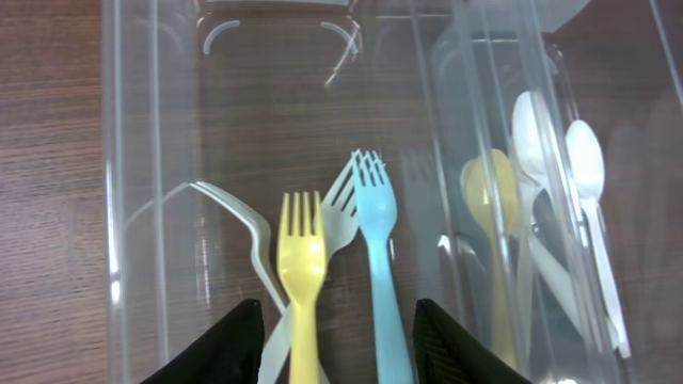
(1) What is the Euclidean distance from the gripper fingertips to the white spoon located at (584, 149) in centimeters?
Solution: 23.3 cm
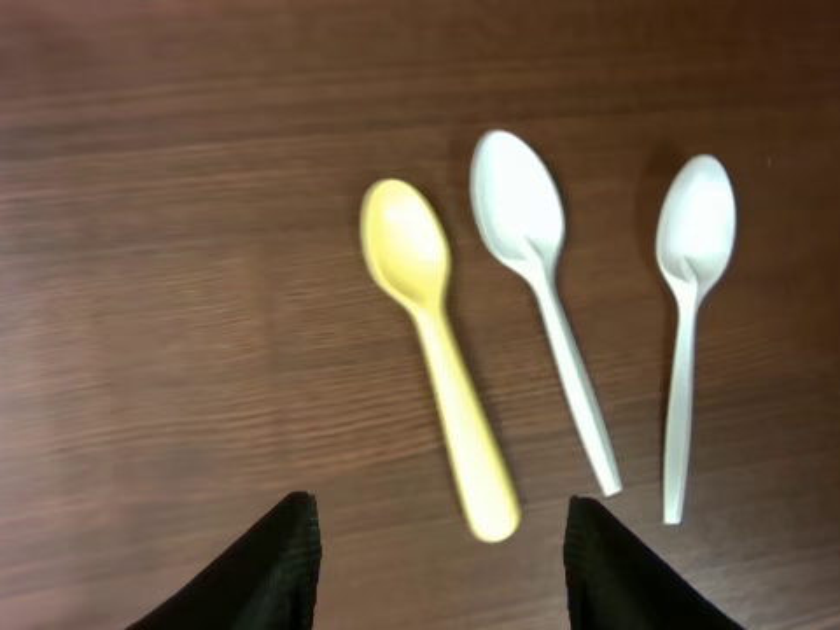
(2) What is the Euclidean distance from the gripper fingertips to the white spoon located at (518, 209) in centimeters?
Solution: 17.3 cm
